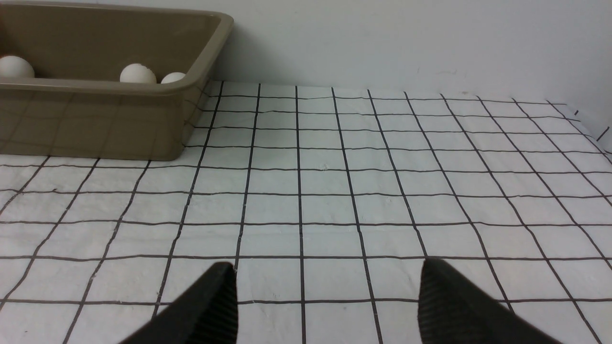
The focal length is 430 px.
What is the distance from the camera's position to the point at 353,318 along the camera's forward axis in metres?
0.286

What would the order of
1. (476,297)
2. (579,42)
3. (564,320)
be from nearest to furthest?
(476,297) < (564,320) < (579,42)

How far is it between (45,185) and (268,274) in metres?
0.225

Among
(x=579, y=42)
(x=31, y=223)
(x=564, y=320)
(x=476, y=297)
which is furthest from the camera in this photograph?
(x=579, y=42)

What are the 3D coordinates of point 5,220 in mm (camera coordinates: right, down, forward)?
(-245, 32, 344)

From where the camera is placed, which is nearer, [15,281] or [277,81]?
[15,281]

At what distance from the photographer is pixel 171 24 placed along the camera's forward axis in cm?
51.8

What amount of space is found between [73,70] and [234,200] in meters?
0.328

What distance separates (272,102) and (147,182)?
0.203m

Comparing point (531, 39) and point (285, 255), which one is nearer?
point (285, 255)

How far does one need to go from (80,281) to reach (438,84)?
472mm

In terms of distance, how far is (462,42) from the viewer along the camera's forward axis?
54.6 cm

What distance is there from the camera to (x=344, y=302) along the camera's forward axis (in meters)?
0.296

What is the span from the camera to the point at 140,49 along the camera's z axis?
53.4 cm

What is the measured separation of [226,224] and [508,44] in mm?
421

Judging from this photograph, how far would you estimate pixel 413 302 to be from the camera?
0.298m

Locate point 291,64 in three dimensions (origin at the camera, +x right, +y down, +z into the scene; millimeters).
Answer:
(-31, -152, 568)

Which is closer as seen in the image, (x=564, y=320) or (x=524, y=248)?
(x=564, y=320)

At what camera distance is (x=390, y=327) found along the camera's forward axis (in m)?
0.282

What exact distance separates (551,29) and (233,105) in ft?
1.312

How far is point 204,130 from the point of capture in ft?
1.565

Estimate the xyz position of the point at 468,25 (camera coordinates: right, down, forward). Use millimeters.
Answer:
(187, -189, 532)

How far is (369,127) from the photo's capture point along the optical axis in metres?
0.499
